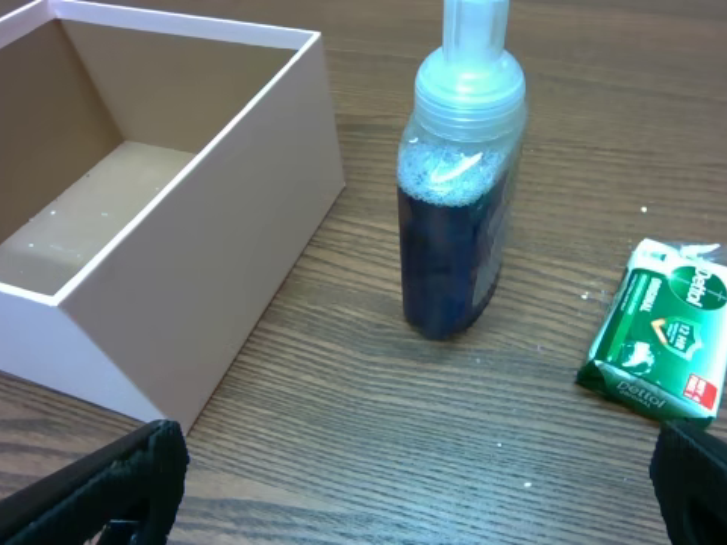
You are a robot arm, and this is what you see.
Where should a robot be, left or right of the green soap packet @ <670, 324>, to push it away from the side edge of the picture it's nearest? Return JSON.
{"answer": "right"}
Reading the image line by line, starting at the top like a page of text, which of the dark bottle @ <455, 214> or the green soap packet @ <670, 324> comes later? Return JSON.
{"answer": "the green soap packet"}
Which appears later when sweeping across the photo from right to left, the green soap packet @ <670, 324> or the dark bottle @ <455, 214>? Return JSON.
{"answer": "the dark bottle"}
